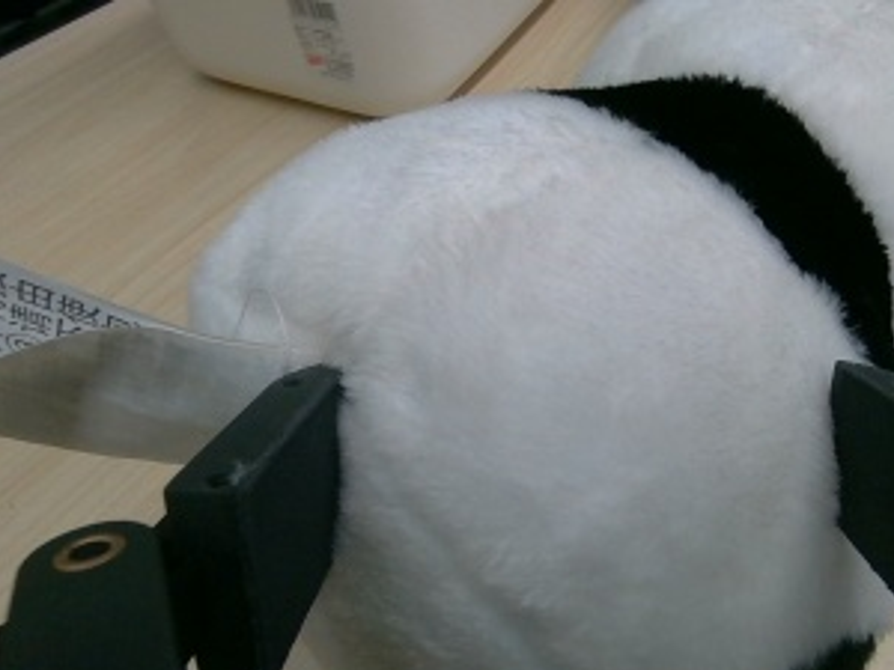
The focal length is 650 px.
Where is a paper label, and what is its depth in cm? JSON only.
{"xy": [64, 358], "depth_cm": 8.7}
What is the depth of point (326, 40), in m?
0.28
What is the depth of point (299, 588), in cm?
7.2
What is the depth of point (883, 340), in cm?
10.3
